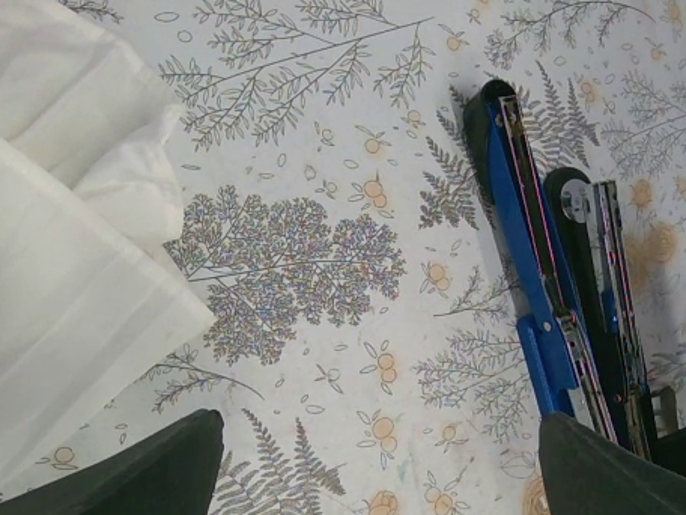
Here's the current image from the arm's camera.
the white cloth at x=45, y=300 offset from gripper (L/R) = 13.4 cm to the left
the white cloth forward offset from the gripper tips along the gripper's pointing direction = 8.2 cm
